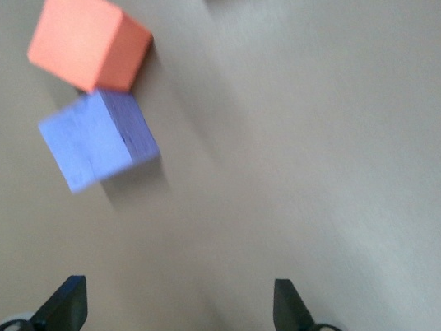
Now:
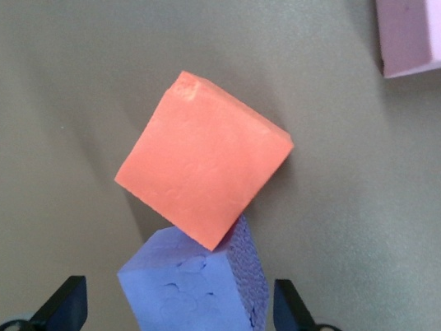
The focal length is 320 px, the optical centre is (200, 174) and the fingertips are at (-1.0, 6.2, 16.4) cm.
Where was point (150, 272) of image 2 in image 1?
[58, 118]
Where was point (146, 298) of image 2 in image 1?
[57, 137]
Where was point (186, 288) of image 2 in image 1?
[79, 122]
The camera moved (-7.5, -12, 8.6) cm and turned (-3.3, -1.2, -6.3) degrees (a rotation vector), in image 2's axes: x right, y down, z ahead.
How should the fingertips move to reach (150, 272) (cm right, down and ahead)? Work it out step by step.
Same point in image 1: (58, 118)
Lens distortion: small
Corrected for the turn = (58, 118) rotated by (3.3, 1.2, 6.3) degrees = (72, 84)
Shift in y = 84 − 272 = -188 px
Pixels from centre = 84 − 174 = -90 px
Depth = (focal length × move down − pixels from centre × move ahead) / shift = (320 × (-12) − (-90) × 8.6) / (-188) = (-3840 − (-774)) / (-188) = -3066 / (-188) = 16.3 cm
Right of the camera = (x − centre x) × depth / focal length = (150 − 200) × 16.3 / 320 = -2.5 cm
Down from the camera = (y − centre y) × depth / focal length = (272 − 174) × 16.3 / 320 = 5.0 cm
Offset = (right, down, depth) − fingertips = (-2.5, 5.0, 16.3) − (-1.0, 6.2, 16.4) = (-1.5, -1.2, -0.1) cm
Between the fingers? maybe
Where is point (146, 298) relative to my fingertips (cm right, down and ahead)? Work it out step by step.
Same point in image 1: (57, 137)
Lens distortion: small
Corrected for the turn = (57, 137) rotated by (3.3, 1.2, 6.3) degrees = (70, 103)
Shift in y = 103 − 298 = -195 px
Pixels from centre = 103 − 174 = -71 px
Depth = (focal length × move down − pixels from centre × move ahead) / shift = (320 × (-12) − (-71) × 8.6) / (-195) = (-3840 − (-610.6)) / (-195) = -3229.4 / (-195) = 16.6 cm
Right of the camera = (x − centre x) × depth / focal length = (146 − 200) × 16.6 / 320 = -2.8 cm
Down from the camera = (y − centre y) × depth / focal length = (298 − 174) × 16.6 / 320 = 6.4 cm
Offset = (right, down, depth) − fingertips = (-2.8, 6.4, 16.6) − (-1.0, 6.2, 16.4) = (-1.8, 0.2, 0.2) cm
Between the fingers? yes
